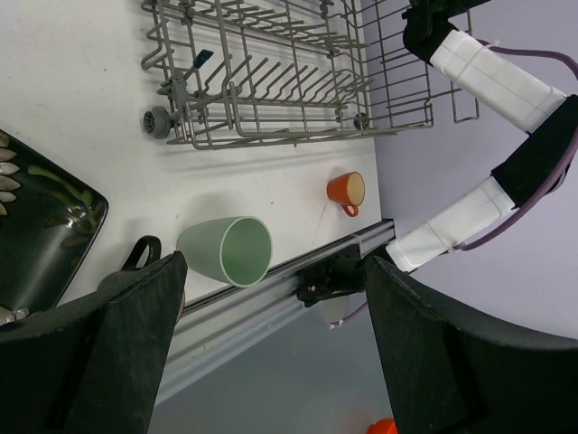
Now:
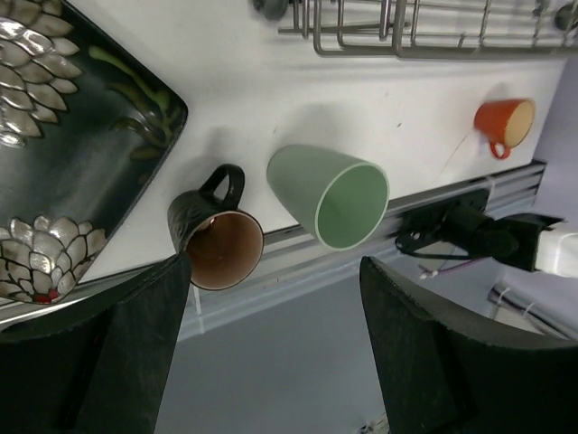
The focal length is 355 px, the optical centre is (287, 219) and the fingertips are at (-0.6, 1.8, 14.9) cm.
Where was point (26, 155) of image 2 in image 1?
out of view
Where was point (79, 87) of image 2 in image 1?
[17, 196]
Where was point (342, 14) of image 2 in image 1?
[207, 123]
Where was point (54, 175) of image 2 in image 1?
out of view
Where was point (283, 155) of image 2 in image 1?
[186, 234]
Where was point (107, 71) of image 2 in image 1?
[41, 182]
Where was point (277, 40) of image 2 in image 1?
[167, 152]
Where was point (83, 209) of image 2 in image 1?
[18, 297]
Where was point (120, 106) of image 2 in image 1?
[52, 207]
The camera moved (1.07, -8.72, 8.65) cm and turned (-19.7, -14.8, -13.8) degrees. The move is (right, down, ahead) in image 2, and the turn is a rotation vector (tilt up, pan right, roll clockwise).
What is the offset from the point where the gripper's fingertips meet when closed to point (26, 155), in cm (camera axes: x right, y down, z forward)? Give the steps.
Same point in image 1: out of view, so can't triangulate
Depth ≈ 24.0 cm
Right of the camera ≈ -17.9 cm
Down from the camera ≈ -4.3 cm
Offset = (right, down, depth) - fingertips = (-17.9, -4.3, 24.0) - (-0.6, 1.8, 14.9) = (-17.3, -6.1, 9.1) cm
Between the fingers? no
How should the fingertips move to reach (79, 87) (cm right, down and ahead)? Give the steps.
Same point in image 1: (17, 196)
Lens distortion: small
With the camera's turn undone = (17, 196) rotated by (19.7, 14.8, 13.8) degrees = (146, 26)
Disparity in x = 146 - 79 = 67 px
Pixels from centre = 146 - 287 = -141 px
Depth = (focal length * move right - pixels from centre * move ahead) / disparity = (355 * 1.07 - (-141) * 8.65) / 67 = (379.85 - (-1219.65)) / 67 = 1599.5 / 67 = 23.9 cm
Right of the camera ≈ -14.3 cm
Down from the camera ≈ -9.0 cm
Offset = (right, down, depth) - fingertips = (-14.3, -9.0, 23.9) - (-0.6, 1.8, 14.9) = (-13.7, -10.8, 9.0) cm
Between the fingers? no
